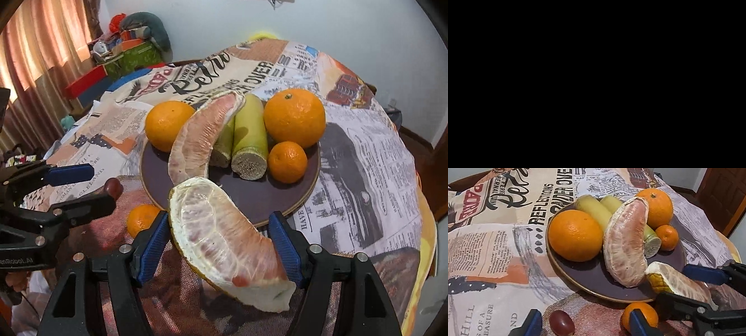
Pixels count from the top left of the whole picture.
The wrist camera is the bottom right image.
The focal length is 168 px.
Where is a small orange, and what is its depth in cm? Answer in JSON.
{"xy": [650, 315], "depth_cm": 13.7}
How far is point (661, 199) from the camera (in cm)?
20.8
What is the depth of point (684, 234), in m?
0.264
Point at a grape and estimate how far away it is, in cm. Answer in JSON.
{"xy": [562, 324], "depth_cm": 13.6}
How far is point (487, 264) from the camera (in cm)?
17.9
